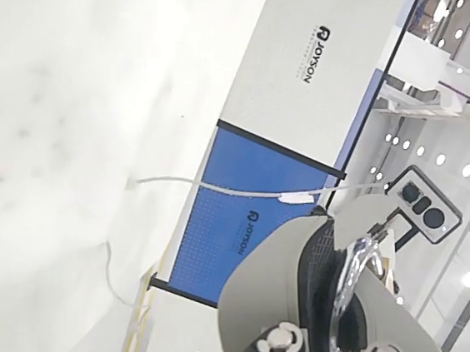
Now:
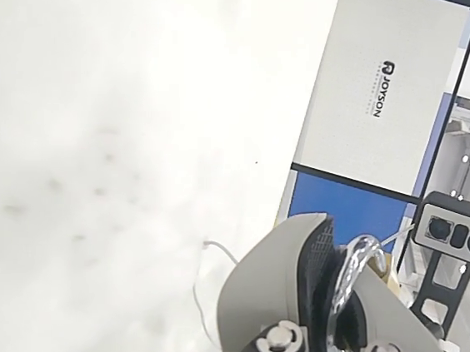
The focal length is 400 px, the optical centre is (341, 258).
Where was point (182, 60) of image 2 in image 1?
[122, 5]
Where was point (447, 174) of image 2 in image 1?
[369, 150]
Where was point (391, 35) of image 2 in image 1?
[330, 0]
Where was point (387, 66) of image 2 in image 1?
[323, 31]
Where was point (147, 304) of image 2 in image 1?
[60, 253]
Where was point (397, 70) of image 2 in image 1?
[331, 37]
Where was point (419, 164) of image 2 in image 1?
[344, 137]
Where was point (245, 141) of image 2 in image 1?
[175, 94]
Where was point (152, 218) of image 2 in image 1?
[73, 165]
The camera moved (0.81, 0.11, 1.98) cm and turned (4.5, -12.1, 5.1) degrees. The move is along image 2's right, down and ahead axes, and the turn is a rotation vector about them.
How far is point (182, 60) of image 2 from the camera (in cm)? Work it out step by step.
Same point in image 1: (122, 5)
Lens distortion: too large to triangulate
Depth by eye ≈ 23.3 cm
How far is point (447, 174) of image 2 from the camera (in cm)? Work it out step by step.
Same point in image 1: (369, 150)
Lens distortion: small
Corrected for the turn = (369, 150) rotated by (-4.5, 12.1, -5.1) degrees = (446, 174)
Disparity in x = 446 − 447 = -1 px, too small to triangulate
Depth by eye ≈ 664.4 cm
